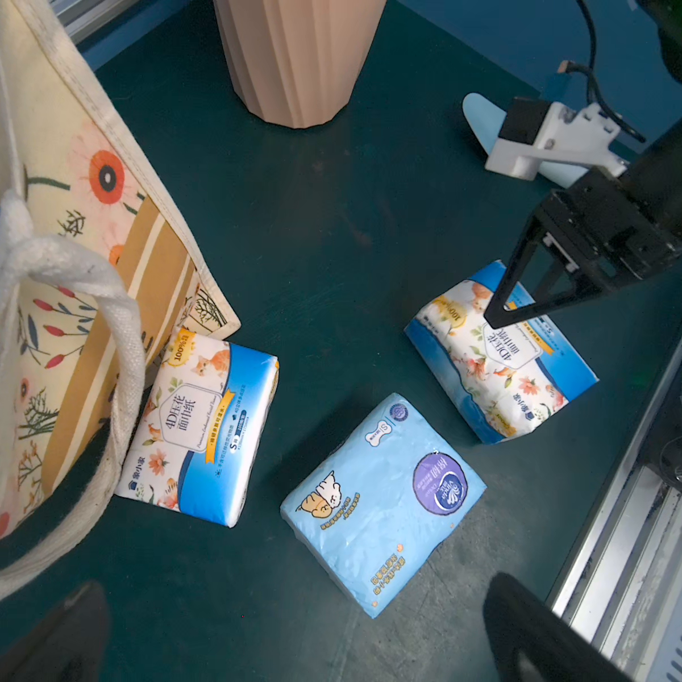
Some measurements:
Estimate the camera's range to the blue-and-white tissue pack at x=384, y=500.
A: 11.4 inches
B: 19.2 inches
A
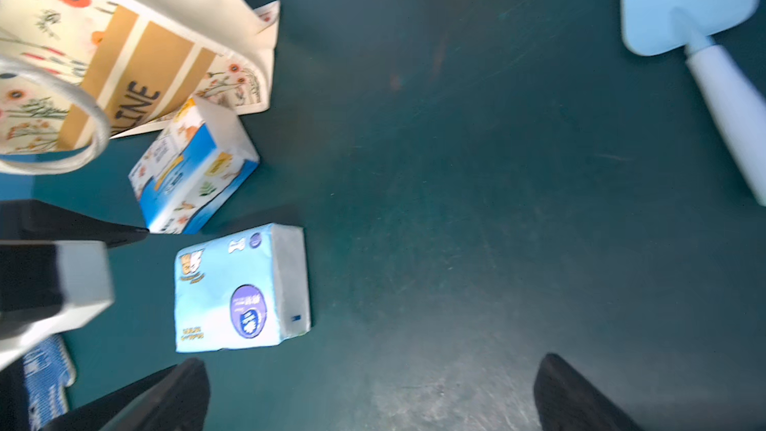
Estimate the camera's range to the blue-and-white tissue pack at x=242, y=279.
A: 6.3 inches
B: 12.9 inches
C: 26.2 inches
D: 3.1 inches
B
